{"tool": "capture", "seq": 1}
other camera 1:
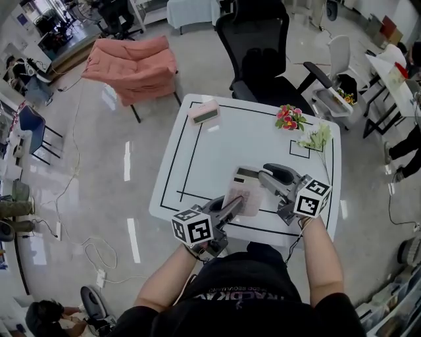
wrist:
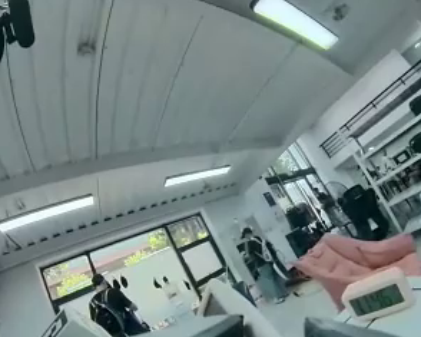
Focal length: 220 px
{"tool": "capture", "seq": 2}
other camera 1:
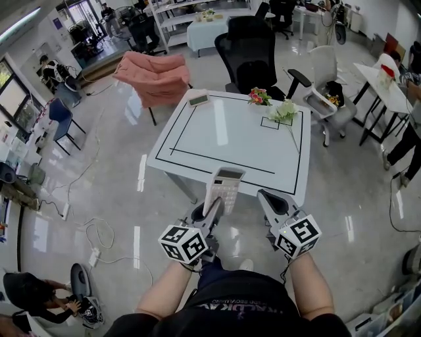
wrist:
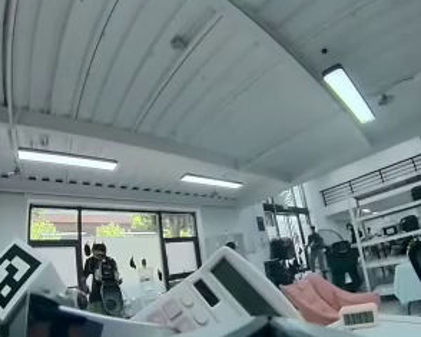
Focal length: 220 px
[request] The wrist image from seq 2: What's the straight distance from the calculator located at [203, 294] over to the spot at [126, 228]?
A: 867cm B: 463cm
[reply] B: 463cm
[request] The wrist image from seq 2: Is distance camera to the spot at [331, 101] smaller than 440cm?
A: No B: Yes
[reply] B: Yes
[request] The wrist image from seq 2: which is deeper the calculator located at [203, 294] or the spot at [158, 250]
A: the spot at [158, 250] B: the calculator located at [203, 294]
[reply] A: the spot at [158, 250]
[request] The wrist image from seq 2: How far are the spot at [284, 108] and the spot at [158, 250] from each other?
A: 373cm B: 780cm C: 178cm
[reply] A: 373cm
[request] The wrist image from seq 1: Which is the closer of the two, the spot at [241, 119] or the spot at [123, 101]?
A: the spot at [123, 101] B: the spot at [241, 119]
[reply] A: the spot at [123, 101]
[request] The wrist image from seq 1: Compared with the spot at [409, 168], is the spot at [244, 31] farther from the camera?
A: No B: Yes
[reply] A: No
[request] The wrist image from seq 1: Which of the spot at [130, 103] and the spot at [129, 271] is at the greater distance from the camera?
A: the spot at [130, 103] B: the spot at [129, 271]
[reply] B: the spot at [129, 271]
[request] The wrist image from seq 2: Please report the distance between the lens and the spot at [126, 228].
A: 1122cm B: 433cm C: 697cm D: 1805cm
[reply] B: 433cm
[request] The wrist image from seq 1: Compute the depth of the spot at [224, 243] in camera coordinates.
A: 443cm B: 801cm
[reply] A: 443cm
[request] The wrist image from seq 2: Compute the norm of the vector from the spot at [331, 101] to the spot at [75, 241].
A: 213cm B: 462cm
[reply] B: 462cm
